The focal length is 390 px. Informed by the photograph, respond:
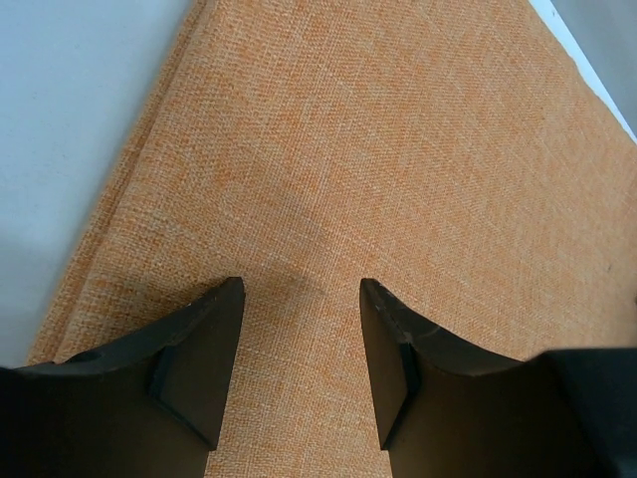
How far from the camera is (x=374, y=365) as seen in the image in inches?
4.69

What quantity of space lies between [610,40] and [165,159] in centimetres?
38.3

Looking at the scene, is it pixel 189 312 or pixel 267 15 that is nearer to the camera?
pixel 189 312

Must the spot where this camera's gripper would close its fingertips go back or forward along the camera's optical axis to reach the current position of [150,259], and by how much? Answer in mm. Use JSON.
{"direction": "back", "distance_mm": 27}

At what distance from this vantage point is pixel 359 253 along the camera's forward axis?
7.18 inches

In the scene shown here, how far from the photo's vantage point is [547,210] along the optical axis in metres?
0.27

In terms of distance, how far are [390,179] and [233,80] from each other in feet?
0.29

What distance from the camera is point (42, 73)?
123 mm

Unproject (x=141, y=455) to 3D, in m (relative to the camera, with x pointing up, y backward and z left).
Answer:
(-0.038, -0.069, 0.032)

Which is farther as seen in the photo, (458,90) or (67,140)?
(458,90)

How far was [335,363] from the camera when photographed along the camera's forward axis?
0.577 ft

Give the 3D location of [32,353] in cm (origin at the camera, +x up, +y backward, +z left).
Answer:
(-3.2, -11.2, 8.4)

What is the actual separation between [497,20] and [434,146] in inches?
3.59

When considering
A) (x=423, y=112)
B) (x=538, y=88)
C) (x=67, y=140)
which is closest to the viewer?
(x=67, y=140)

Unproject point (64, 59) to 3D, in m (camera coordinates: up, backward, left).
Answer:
(0.061, -0.126, 0.084)

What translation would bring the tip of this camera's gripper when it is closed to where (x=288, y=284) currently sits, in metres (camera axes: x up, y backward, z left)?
(0.000, -0.011, 0.008)

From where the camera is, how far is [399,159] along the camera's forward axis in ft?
0.63

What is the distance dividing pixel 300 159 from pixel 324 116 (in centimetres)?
2.3

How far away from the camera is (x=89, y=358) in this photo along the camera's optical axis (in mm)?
74

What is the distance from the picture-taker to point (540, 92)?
253 millimetres

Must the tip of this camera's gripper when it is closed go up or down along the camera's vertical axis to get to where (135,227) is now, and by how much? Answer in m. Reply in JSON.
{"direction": "up", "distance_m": 0.021}

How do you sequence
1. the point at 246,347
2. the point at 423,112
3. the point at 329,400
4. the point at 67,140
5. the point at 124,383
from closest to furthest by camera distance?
the point at 124,383 → the point at 67,140 → the point at 246,347 → the point at 329,400 → the point at 423,112

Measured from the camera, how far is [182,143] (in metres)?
0.13

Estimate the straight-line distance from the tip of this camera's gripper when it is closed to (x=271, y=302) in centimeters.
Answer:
1.7

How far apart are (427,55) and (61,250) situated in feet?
0.60

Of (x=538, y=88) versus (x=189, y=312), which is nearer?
(x=189, y=312)

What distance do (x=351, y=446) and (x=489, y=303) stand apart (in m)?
0.12
